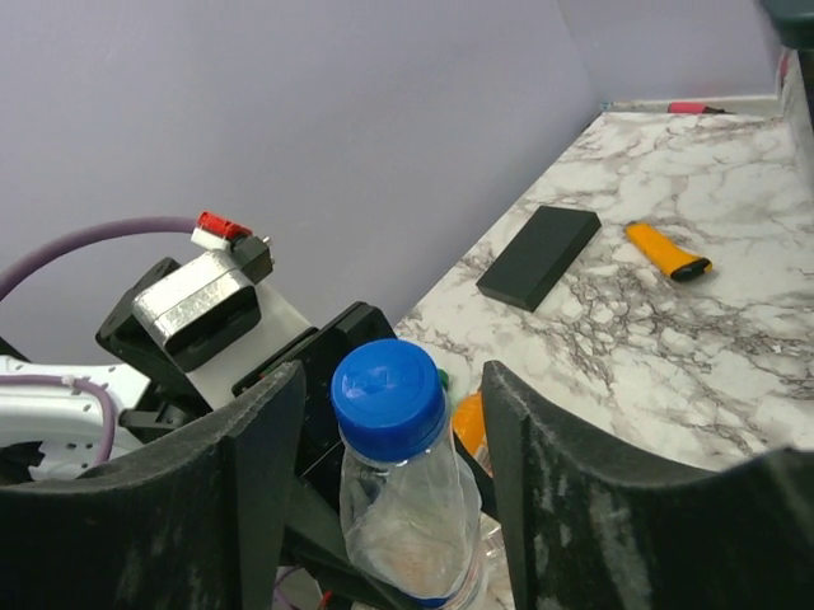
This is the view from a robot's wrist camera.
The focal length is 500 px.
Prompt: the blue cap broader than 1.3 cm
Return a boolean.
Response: true

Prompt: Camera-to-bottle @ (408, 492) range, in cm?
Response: about 16.0 cm

